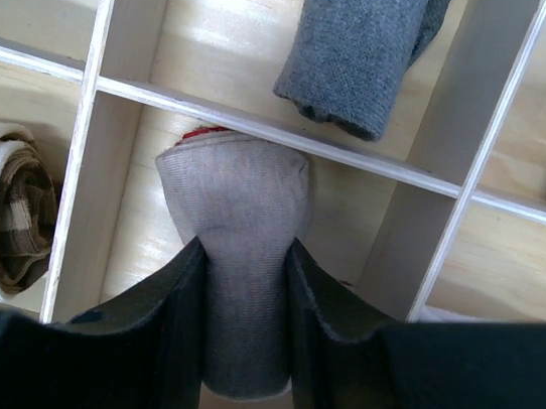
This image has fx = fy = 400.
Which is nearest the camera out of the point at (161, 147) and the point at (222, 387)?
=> The point at (222, 387)
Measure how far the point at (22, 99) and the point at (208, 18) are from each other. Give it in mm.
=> Around 77mm
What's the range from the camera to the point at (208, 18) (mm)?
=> Around 141mm
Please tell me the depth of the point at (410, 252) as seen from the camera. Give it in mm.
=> Around 133mm
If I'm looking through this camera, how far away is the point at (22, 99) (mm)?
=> Around 147mm
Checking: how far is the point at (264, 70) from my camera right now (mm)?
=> Around 146mm
